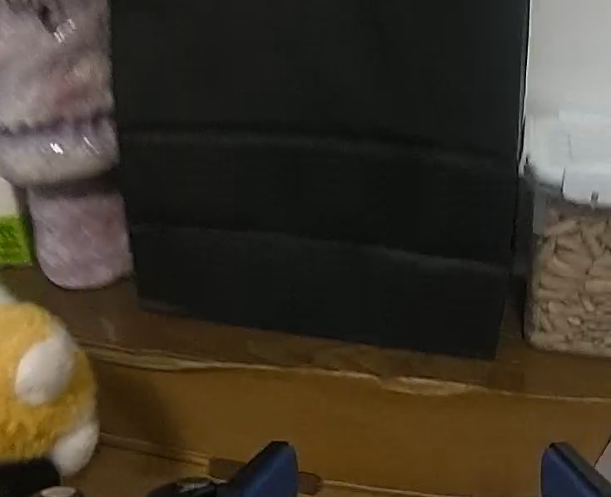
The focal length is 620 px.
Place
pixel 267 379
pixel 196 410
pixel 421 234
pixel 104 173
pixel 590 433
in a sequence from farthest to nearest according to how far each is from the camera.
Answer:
pixel 104 173
pixel 421 234
pixel 196 410
pixel 267 379
pixel 590 433

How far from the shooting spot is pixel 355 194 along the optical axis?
13.90 inches

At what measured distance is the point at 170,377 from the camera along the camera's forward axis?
10.99 inches

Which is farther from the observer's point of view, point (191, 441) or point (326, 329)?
point (326, 329)

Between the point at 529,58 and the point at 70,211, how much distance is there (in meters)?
0.348

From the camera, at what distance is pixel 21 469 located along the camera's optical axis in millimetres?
170

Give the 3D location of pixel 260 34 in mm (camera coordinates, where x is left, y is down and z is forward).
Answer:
(29, -120, 336)

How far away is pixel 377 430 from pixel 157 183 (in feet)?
0.740

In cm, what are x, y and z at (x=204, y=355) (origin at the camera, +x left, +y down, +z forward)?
(6.7, 6.8, 39.6)

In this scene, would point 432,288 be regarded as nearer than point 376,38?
No

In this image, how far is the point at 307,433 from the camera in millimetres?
272

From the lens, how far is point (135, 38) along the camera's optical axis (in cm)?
36.3

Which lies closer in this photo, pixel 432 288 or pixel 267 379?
pixel 267 379

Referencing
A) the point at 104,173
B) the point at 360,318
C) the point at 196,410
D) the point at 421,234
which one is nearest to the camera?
the point at 196,410

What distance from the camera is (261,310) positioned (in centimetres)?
41.0

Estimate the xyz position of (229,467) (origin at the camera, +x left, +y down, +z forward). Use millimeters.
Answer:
(41, 107, 296)

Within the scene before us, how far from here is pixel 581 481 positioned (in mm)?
99

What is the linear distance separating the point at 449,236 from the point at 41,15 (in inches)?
11.93

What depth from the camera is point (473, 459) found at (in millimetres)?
252

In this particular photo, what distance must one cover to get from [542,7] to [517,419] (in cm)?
27.8

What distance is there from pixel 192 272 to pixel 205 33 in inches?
6.21

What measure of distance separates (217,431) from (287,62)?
199 mm

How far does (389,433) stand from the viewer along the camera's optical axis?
258 millimetres
